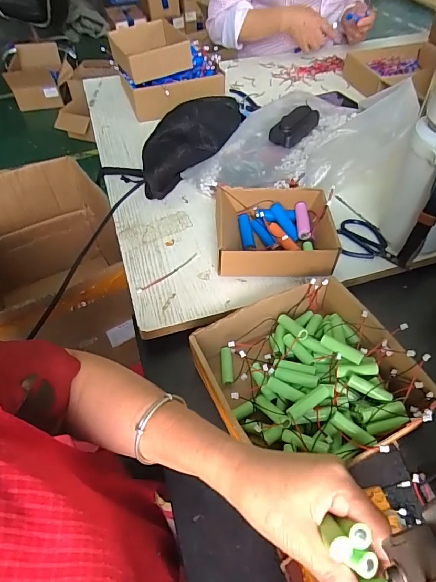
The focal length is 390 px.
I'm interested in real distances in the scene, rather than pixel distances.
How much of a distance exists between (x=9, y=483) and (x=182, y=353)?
32.1 cm

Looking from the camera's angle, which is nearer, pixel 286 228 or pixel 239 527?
pixel 239 527

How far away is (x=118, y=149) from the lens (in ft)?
2.656

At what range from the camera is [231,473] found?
0.877 feet

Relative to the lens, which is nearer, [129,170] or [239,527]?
[239,527]

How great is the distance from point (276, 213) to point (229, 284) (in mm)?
152

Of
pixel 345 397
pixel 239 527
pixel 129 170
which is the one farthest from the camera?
pixel 129 170

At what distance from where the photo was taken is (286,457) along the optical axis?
27.2cm

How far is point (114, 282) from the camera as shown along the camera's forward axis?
25.22 inches

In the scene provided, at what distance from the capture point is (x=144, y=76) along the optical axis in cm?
88.6

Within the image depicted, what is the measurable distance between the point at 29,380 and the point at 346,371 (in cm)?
31.9

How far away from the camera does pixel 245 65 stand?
113.4cm

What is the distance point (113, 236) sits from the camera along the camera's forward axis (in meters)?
1.015

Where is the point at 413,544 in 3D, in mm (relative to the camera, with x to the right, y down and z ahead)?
(102, 132, 200)

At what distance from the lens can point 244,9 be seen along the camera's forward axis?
3.453ft

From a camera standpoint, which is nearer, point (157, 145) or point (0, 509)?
point (0, 509)

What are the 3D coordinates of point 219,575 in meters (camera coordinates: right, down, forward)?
(0.002, 0.263, 0.359)

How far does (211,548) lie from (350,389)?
213 millimetres

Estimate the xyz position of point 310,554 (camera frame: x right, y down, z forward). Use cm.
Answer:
(5.8, 16.4, 24.1)

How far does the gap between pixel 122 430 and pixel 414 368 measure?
30.2 centimetres

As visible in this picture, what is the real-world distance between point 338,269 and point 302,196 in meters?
0.129

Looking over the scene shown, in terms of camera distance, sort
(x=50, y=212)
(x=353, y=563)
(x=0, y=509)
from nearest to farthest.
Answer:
(x=0, y=509), (x=353, y=563), (x=50, y=212)

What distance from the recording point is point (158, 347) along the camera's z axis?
53.5 cm
